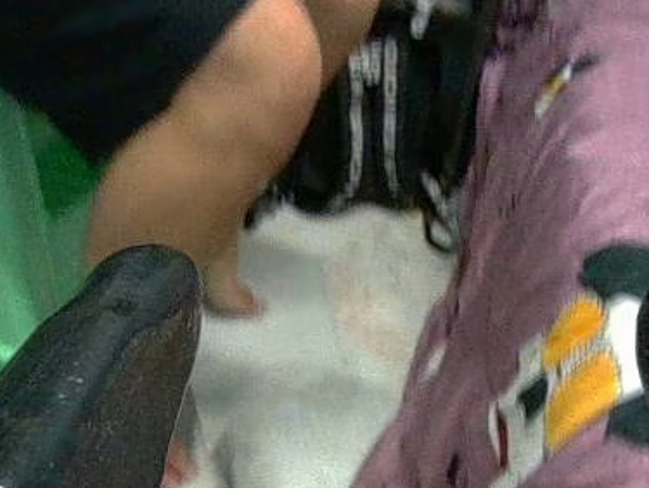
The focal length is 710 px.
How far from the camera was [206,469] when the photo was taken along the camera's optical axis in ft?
2.897

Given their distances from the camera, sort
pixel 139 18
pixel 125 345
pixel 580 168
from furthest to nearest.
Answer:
pixel 580 168
pixel 139 18
pixel 125 345

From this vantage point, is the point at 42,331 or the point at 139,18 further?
the point at 139,18

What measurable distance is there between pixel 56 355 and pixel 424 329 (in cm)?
103.3

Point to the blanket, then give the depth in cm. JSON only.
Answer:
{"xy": [577, 367], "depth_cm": 49.1}

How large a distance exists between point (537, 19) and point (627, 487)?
1083 millimetres

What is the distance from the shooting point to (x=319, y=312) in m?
1.126

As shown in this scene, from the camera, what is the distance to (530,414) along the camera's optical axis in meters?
0.520

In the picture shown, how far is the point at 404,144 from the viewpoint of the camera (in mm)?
1282

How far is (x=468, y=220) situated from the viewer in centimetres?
119.4

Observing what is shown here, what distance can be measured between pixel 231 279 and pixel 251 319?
0.084 meters

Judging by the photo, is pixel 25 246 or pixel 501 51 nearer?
pixel 25 246

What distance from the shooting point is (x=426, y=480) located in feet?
2.328

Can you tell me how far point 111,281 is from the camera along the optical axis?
3.35 inches

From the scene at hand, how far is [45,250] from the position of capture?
789 millimetres

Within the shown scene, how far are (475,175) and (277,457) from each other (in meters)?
0.641

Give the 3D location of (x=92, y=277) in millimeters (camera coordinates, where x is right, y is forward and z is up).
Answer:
(-28, 88, -4)

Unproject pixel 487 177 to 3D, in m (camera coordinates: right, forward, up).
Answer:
(0.266, 1.128, 0.109)
